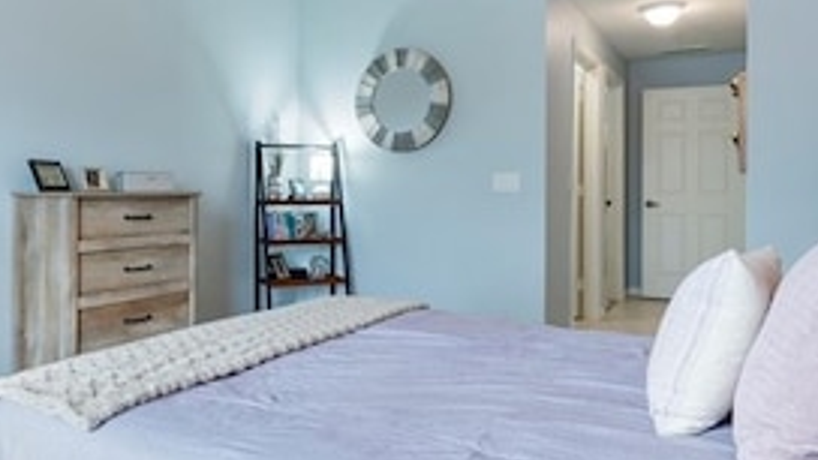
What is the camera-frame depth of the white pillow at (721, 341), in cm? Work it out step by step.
Edge pixels: (738, 251), (669, 436)
True size across the line of sight ≈ 34.3 cm
Size in the image = √((738 - 669)² + (436 - 251)²) = 197 px
Focal length ≈ 700 px
Distance = focal length × true size / size in the image = 700 × 34.3 / 197 = 121.9 cm
